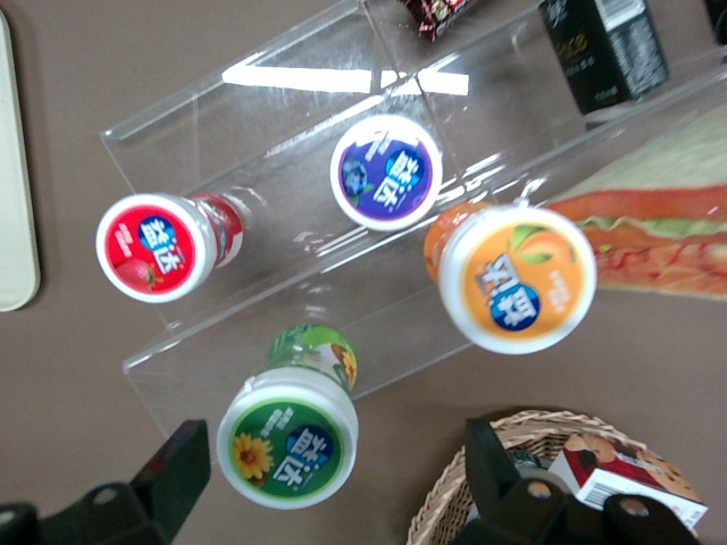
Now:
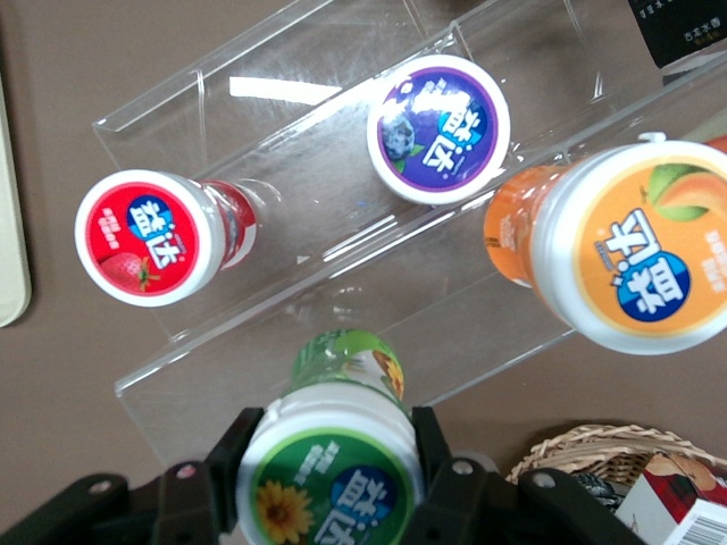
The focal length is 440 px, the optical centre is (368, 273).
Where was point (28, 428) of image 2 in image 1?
[35, 400]
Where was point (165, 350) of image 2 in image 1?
[163, 336]
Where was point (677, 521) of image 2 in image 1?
[580, 486]
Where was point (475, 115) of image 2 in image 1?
[415, 162]
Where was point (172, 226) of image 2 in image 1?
[174, 240]
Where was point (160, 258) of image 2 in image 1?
[164, 265]
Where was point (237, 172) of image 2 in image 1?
[227, 184]
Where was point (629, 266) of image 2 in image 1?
[499, 292]
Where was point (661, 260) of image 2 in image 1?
[520, 289]
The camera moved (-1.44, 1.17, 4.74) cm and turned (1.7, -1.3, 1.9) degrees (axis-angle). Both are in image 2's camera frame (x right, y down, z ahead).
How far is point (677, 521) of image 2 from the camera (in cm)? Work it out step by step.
Match in image 1: (580, 486)
Lens distortion: small
With the camera's turn undone = (580, 486) rotated by (-1.7, 1.3, -1.9) degrees = (603, 497)
Parallax in x = 603 - 677 = -74 px
Pixels from centre = 603 - 368 = 235 px
Depth = (focal length × move right - pixels from centre × move ahead) / parallax = (440 × (-1.44) - 235 × 4.74) / (-74) = (-633.6 - 1113.9) / (-74) = -1747.5 / (-74) = 23.6 cm
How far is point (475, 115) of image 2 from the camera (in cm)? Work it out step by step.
Match in image 1: (415, 162)
Lens distortion: small
With the camera's turn undone = (415, 162) rotated by (-1.7, 1.3, -1.9) degrees = (421, 174)
Parallax in y = 174 - 115 = 59 px
Pixels from centre = 174 - 273 = -99 px
Depth = (focal length × move down - pixels from centre × move ahead) / parallax = (440 × 1.17 - (-99) × 4.74) / 59 = (514.8 - (-469.26)) / 59 = 984.06 / 59 = 16.7 cm
